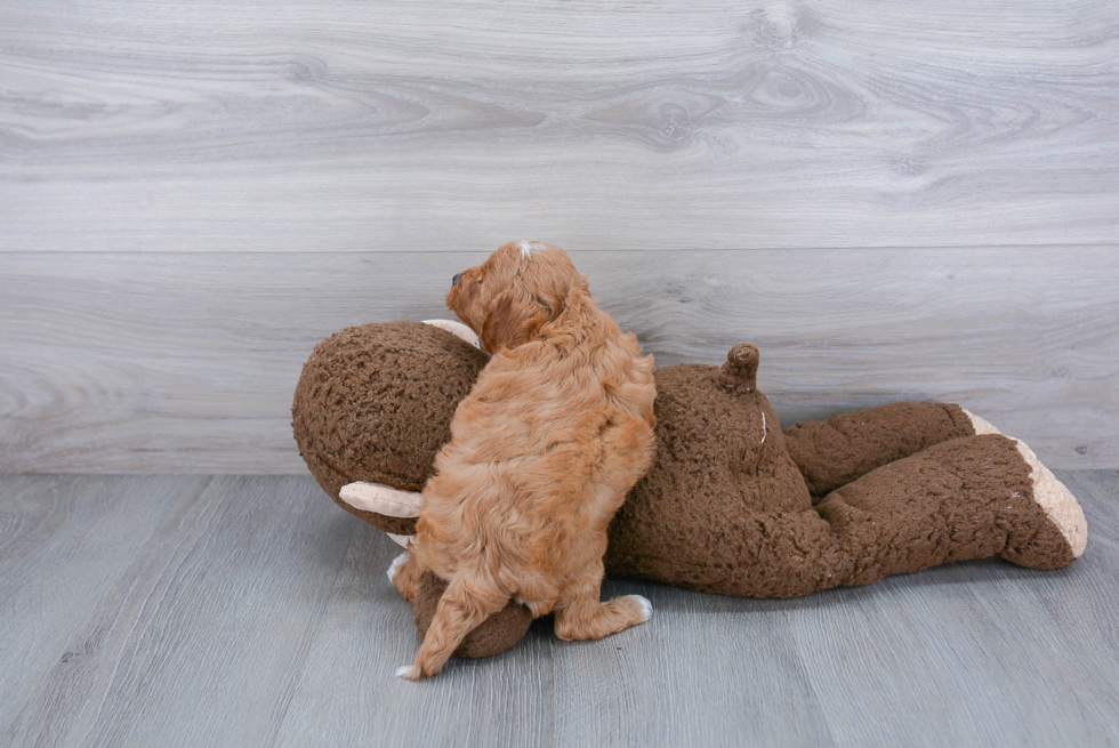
The distance from the camera to the brown teddy bear is 26 inches.
The spot at (603, 252) lies at roughly 30 inches from the camera.
The camera is separated from the spot at (324, 58) by 28 inches.
The distance of the spot at (603, 252) from the brown teddy bear located at (703, 475) is about 8 inches.
In this image, the depth of the spot at (912, 313) is roughly 31 inches.
In camera coordinates, the spot at (247, 161) has a depth of 29 inches.
